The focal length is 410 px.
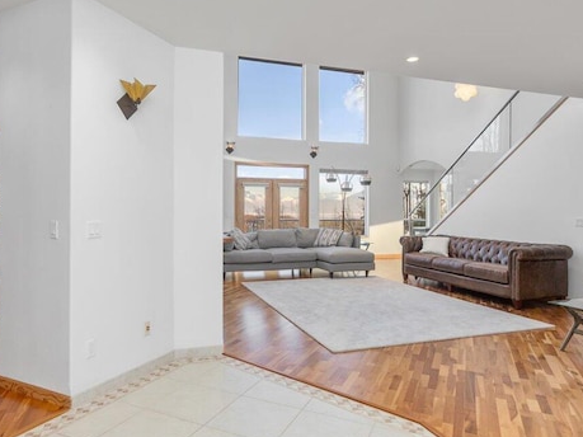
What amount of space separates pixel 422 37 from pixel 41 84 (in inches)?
111

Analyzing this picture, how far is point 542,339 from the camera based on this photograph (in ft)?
13.8

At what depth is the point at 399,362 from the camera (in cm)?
348

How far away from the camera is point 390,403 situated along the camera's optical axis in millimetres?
2743

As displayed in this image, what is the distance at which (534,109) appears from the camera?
6445 mm

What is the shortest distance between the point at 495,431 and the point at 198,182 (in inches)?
104

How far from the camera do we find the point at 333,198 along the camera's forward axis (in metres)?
10.9

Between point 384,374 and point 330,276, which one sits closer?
point 384,374

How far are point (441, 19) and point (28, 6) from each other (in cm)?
285

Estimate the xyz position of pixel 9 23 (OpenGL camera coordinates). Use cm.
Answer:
(-195, 134, -270)

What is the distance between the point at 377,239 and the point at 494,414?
8421 millimetres

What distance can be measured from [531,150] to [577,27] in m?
3.62

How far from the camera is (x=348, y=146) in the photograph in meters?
10.8

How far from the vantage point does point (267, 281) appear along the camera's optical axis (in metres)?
7.10

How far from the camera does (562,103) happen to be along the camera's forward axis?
5.96 m

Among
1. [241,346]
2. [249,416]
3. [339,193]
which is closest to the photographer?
[249,416]

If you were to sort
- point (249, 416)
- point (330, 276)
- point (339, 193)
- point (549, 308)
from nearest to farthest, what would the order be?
1. point (249, 416)
2. point (549, 308)
3. point (330, 276)
4. point (339, 193)

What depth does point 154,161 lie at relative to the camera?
315 centimetres

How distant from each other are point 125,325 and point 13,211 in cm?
110

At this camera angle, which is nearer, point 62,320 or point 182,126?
point 62,320

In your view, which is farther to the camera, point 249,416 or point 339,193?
point 339,193

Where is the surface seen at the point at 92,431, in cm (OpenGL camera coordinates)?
(-112, -119, -229)

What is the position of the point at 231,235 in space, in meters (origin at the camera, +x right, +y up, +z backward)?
(-1.11, -0.31, -7.55)
